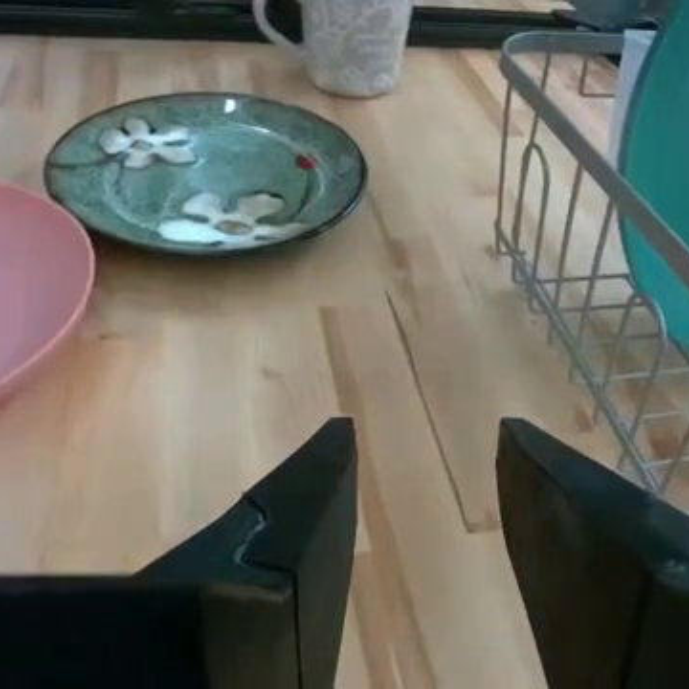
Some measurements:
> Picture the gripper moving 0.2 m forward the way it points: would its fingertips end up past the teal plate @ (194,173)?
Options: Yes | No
No
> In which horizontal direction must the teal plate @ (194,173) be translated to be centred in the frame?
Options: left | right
right
